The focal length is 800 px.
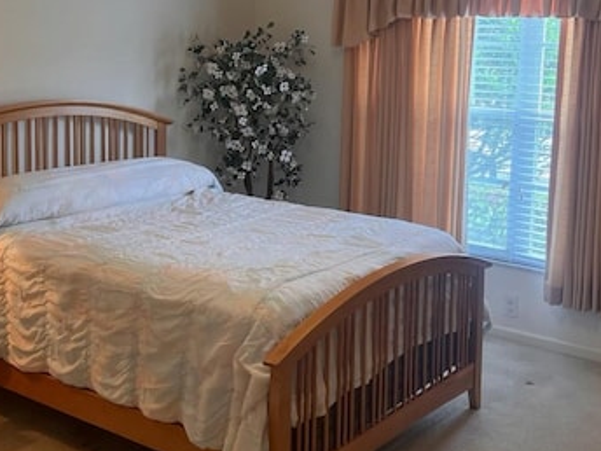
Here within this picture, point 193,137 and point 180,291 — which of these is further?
point 193,137

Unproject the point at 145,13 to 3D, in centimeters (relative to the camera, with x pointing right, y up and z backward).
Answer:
(-89, 123, -461)

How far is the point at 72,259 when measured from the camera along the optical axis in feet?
10.2

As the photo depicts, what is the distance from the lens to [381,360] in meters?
2.98

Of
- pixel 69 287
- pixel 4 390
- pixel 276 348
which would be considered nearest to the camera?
pixel 276 348

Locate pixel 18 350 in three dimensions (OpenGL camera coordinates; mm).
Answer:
(-1093, -478, -3244)

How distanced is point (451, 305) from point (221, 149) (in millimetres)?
2325

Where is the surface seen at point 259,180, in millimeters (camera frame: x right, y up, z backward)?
(-271, 301, -5370)

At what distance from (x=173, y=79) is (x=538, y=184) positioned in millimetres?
2239

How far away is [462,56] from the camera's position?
4.39 meters

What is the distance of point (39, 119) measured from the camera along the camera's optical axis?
13.4 ft

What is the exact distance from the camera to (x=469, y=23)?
14.2 feet

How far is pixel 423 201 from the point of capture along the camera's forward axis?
468 centimetres

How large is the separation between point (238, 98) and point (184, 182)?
2.57 feet

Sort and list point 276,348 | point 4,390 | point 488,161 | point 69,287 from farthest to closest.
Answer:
1. point 488,161
2. point 4,390
3. point 69,287
4. point 276,348

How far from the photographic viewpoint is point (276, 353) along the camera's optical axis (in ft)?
8.10

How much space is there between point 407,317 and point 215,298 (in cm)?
82

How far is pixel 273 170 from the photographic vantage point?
516cm

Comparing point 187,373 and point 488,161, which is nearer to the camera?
point 187,373

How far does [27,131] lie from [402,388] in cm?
225

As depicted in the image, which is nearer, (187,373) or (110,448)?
(187,373)

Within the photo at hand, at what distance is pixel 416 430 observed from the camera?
348 centimetres

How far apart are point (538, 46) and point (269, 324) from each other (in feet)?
8.23
